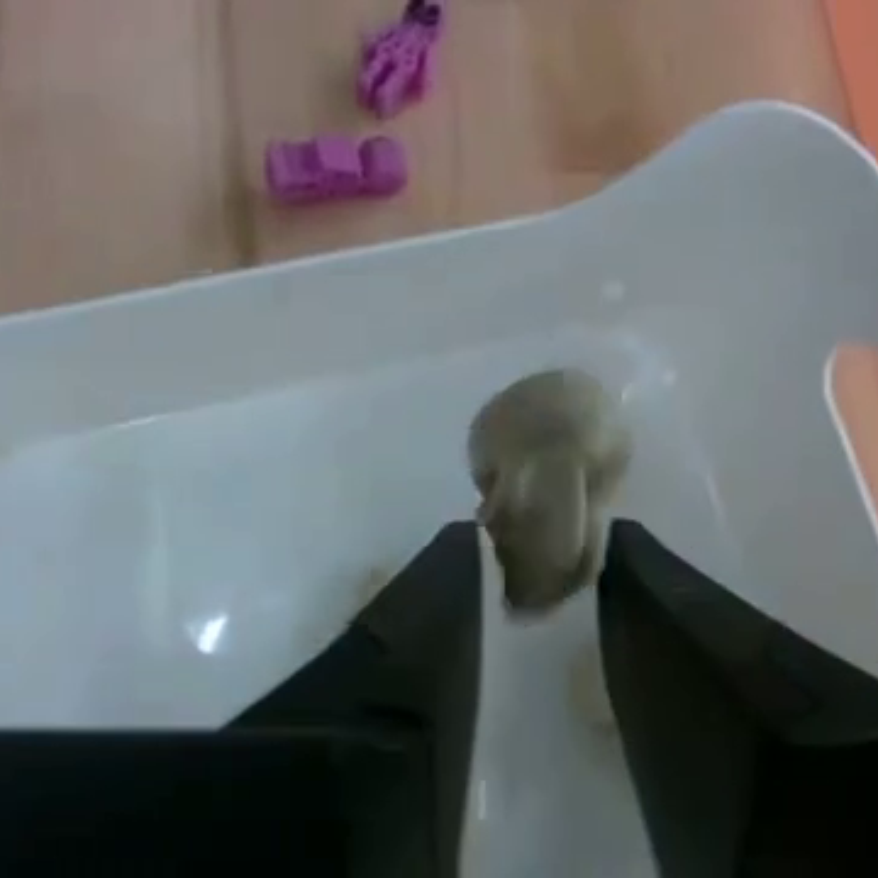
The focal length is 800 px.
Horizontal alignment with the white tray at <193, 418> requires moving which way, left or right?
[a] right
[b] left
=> [b]
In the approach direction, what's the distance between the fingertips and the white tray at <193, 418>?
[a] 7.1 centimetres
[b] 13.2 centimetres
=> [a]
